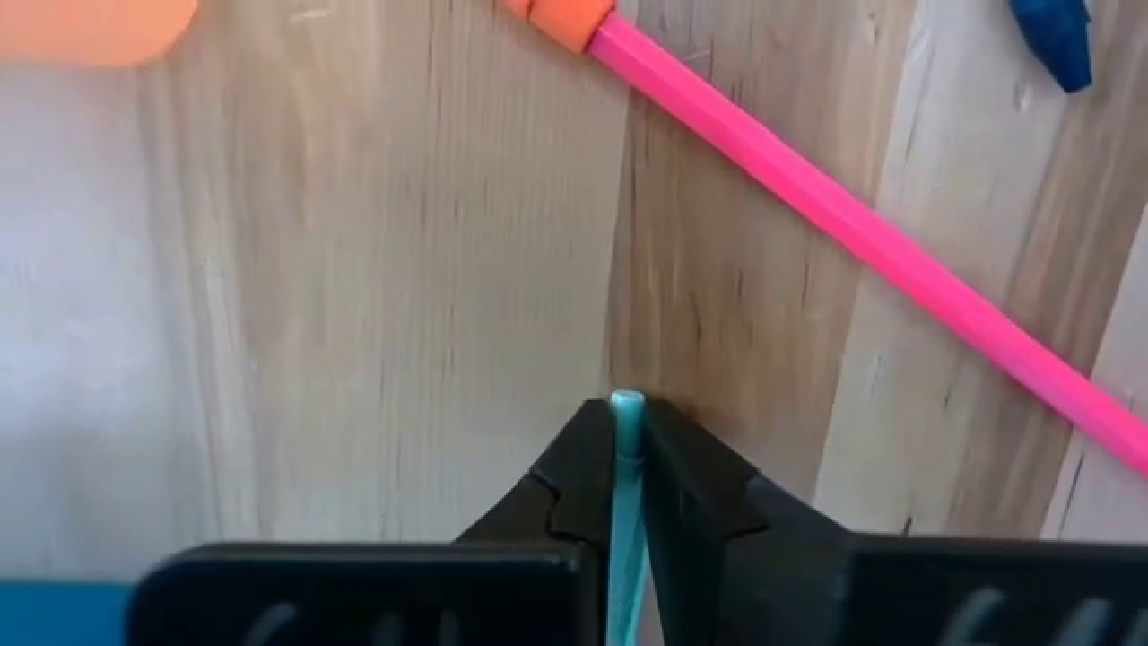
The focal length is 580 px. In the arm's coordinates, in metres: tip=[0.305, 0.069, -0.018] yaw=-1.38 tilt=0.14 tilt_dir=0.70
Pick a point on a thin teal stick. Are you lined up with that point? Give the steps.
Thin teal stick: at (626, 521)
Spot straight below the gripper: (631, 429)
Error right in the picture ~ -0.001 m
Error up in the picture ~ -0.015 m
Picture right, in the arm's axes = (cos(yaw), sin(yaw)) = (cos(-1.38), sin(-1.38)) = (0.190, -0.982)
Picture up, in the arm's axes = (-sin(yaw), cos(yaw)) = (0.982, 0.190)
Move = error right * picture right + error up * picture up = -0.001 * (0.190, -0.982) + (-0.015) * (0.982, 0.190) = (-0.015, -0.002) m
Goal = tip + move = (0.305, 0.069) + (-0.015, -0.002) = (0.290, 0.067) m
Length of the move = sqrt((-0.015)**2 + (-0.002)**2) = 0.015 m
Lined up (within 0.02 m)? 0.015 < 0.02, so yes
